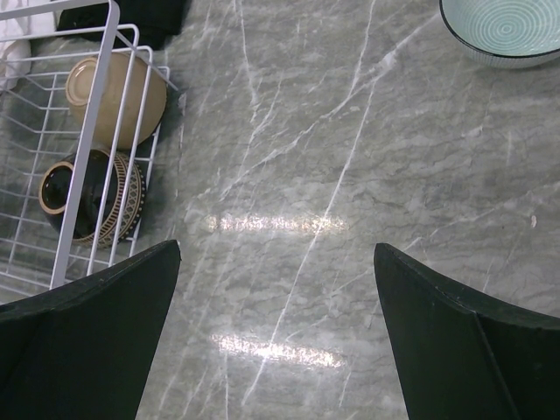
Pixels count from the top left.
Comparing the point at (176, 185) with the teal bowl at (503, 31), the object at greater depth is the point at (176, 185).
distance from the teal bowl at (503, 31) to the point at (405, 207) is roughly 0.164 m
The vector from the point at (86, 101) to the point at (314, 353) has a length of 0.331 m.
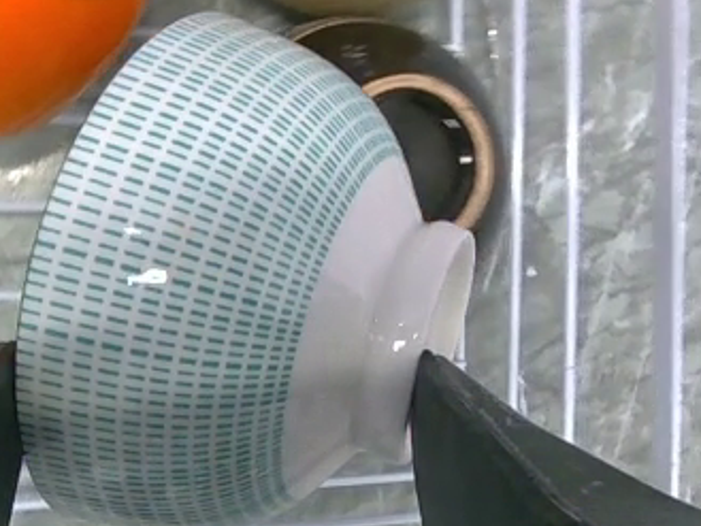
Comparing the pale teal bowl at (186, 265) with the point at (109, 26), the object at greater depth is the point at (109, 26).
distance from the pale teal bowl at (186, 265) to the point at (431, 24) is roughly 0.239 m
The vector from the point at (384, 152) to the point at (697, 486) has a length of 0.303 m.
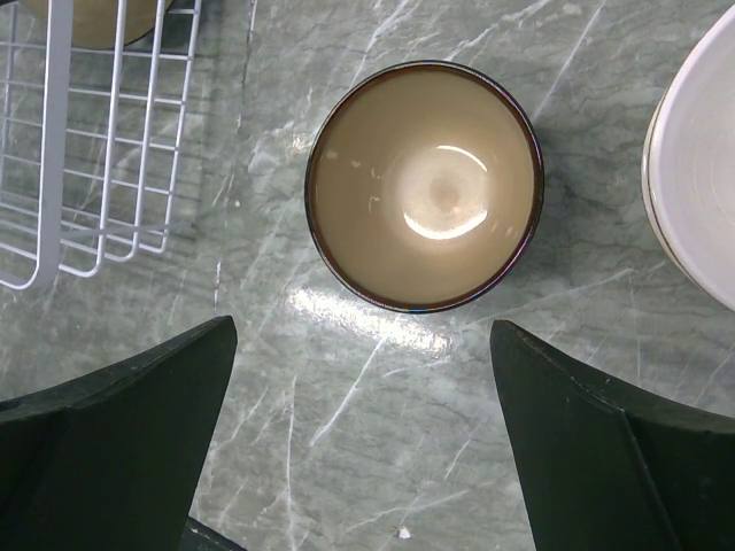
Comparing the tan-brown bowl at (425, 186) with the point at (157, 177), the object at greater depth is the point at (157, 177).
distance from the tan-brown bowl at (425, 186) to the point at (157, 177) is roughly 0.218 m
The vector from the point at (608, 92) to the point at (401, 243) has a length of 0.128 m.
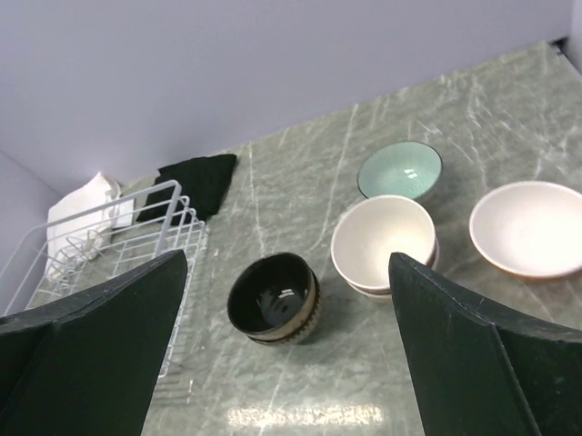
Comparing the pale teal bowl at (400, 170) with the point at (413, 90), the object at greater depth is the point at (413, 90).
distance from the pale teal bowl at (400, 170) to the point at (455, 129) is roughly 0.131 m
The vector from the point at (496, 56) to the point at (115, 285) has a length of 0.714 m.
